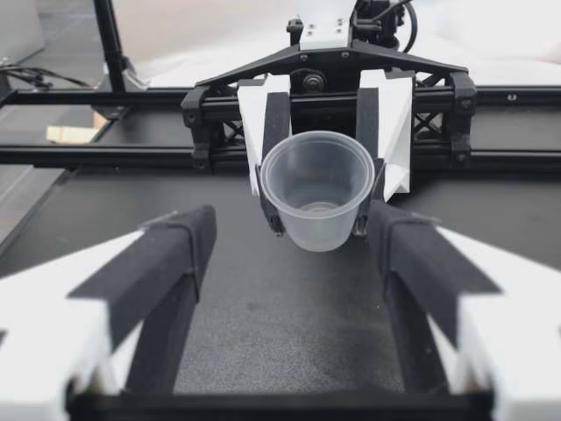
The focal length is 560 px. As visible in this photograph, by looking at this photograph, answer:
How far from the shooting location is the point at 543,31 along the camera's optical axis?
71.6cm

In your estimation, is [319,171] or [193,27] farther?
[193,27]

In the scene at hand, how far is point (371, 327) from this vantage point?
0.414m

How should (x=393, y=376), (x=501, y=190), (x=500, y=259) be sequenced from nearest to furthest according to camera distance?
(x=500, y=259), (x=393, y=376), (x=501, y=190)

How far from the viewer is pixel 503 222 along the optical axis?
0.525m

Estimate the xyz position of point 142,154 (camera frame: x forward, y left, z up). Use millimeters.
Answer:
(636, 154, 72)

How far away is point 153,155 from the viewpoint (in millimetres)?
634

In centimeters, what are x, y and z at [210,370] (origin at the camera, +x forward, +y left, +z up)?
(38.6, 4.6, -10.5)

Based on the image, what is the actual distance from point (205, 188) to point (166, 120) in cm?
19.4

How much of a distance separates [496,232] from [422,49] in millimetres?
330

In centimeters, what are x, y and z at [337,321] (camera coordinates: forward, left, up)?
(42.1, -4.5, -7.8)

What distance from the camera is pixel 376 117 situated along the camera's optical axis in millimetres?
260

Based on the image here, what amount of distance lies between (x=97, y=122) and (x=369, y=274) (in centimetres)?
47.0

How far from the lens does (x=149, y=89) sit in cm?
78.2

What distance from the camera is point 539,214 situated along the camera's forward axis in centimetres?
53.4

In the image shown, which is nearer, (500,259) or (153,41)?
(500,259)

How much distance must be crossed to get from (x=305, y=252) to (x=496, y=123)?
358mm

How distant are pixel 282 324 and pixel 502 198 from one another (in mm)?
281

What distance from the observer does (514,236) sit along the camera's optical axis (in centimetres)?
50.7

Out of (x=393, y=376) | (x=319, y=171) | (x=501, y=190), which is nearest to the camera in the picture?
(x=319, y=171)

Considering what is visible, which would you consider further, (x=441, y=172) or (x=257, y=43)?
(x=257, y=43)

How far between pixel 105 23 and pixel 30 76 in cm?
18.2

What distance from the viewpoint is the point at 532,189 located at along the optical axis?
0.573m
